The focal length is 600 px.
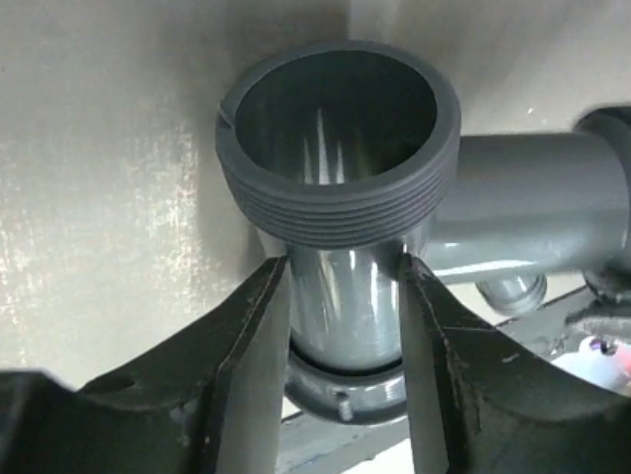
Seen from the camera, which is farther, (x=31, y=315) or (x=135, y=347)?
(x=135, y=347)

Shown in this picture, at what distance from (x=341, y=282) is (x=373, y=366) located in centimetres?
4.3

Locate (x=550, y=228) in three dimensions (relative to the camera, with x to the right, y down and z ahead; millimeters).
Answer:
(63, -2, 157)

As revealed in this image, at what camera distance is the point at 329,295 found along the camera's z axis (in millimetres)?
152

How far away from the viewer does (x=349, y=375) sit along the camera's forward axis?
0.183 metres

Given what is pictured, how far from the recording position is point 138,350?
8.62 inches

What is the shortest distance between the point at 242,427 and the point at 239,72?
0.309 feet

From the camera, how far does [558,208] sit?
0.156 meters

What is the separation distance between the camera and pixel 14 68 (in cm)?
12.3

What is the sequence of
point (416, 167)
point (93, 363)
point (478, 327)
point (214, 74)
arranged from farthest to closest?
point (93, 363) → point (214, 74) → point (416, 167) → point (478, 327)

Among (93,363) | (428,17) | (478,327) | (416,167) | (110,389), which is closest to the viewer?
(110,389)

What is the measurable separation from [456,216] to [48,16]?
4.08 inches

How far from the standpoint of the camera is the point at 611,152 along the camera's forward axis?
0.531 ft

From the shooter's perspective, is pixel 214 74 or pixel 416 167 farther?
pixel 214 74

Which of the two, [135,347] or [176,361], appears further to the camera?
[135,347]

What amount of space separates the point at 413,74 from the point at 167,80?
0.194 ft

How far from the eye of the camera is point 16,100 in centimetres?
12.9

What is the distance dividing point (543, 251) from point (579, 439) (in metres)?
0.124

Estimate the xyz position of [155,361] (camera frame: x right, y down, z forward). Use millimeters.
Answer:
(-23, 18, 87)

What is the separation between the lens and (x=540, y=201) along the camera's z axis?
0.155 meters

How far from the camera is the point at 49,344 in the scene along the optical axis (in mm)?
193

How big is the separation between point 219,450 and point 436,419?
39 mm

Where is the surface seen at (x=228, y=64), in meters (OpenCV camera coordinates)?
(-0.022, -0.043, 0.149)
